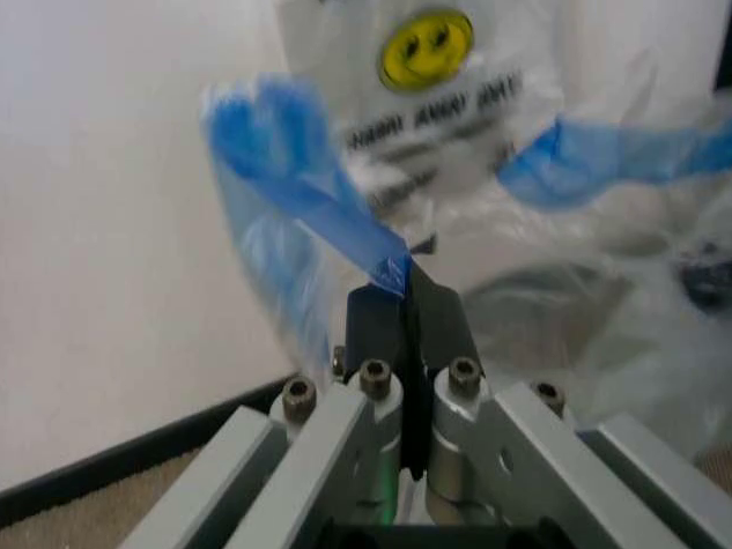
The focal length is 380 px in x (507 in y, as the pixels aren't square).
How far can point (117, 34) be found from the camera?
0.39 meters

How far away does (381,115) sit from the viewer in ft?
1.50

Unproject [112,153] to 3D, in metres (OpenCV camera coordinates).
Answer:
(-0.293, -0.106, 0.430)

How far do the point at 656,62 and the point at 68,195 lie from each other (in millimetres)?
799

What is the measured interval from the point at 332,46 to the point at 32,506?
2.268 feet

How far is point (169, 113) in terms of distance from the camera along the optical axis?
42.9cm

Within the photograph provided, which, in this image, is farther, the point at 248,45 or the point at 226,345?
the point at 226,345

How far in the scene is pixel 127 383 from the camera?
1.767ft

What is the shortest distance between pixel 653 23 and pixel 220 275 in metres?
0.66

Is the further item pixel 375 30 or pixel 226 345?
pixel 226 345

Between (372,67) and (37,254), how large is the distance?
1.443ft

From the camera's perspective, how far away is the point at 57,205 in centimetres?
43.5

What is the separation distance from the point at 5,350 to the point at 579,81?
0.82m

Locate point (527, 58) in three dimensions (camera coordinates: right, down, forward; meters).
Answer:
(0.197, -0.197, 0.454)

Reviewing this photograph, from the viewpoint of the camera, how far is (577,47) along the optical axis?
0.51 meters

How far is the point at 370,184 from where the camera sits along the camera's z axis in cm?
47.8

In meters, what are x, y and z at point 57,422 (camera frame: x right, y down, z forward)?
(-0.448, 0.161, 0.535)

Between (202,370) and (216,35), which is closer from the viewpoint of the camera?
(216,35)

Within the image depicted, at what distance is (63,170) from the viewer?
0.42 metres

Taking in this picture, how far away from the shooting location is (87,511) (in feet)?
1.86

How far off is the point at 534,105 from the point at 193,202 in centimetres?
44.0
